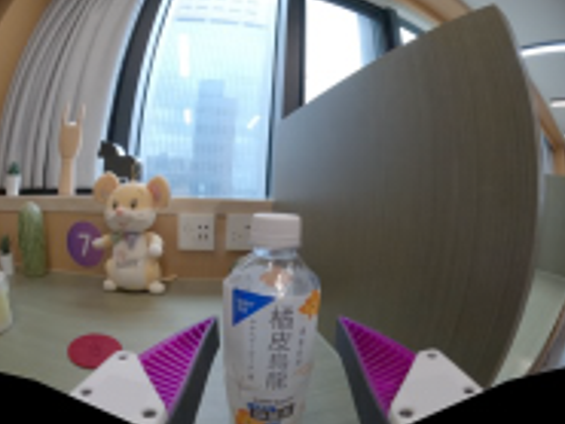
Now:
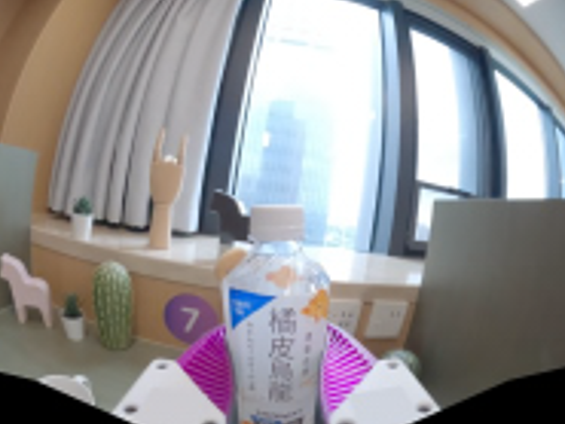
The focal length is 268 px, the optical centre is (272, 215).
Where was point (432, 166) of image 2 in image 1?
hidden
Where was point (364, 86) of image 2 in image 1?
[256, 51]
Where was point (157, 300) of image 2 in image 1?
[61, 231]
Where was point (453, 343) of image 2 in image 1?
hidden
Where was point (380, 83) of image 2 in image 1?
[272, 47]
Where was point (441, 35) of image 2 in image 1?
out of view
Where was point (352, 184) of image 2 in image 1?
[244, 138]
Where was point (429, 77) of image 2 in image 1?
[324, 38]
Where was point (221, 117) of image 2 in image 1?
[123, 90]
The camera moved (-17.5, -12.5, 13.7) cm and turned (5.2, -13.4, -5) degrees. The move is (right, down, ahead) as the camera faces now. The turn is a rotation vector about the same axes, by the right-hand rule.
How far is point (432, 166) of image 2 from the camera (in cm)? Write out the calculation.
In image 1: hidden, so can't triangulate
Estimated depth ≈ 117.2 cm
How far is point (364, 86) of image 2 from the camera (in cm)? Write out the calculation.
In image 1: (256, 51)
Lens distortion: too large to triangulate
Estimated depth ≈ 117.8 cm
